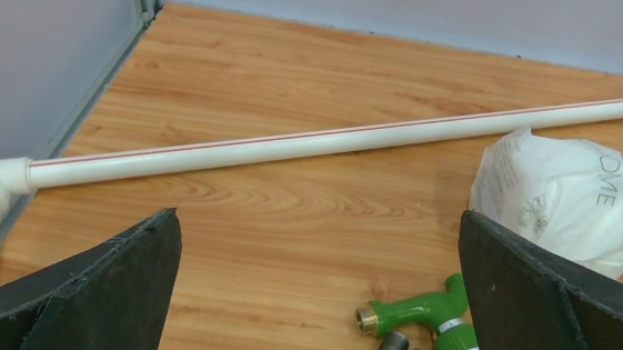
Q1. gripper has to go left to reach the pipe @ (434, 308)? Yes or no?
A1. No

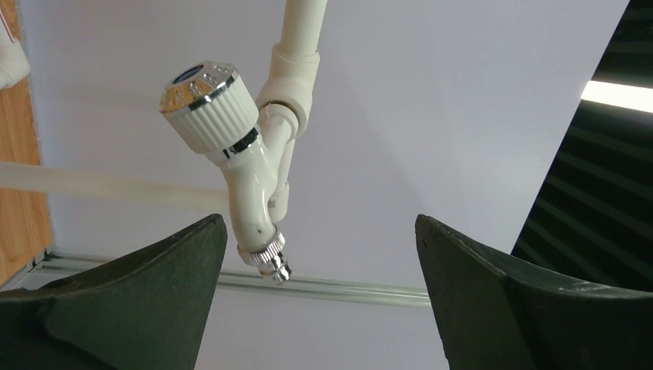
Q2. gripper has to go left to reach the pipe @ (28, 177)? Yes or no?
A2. Yes

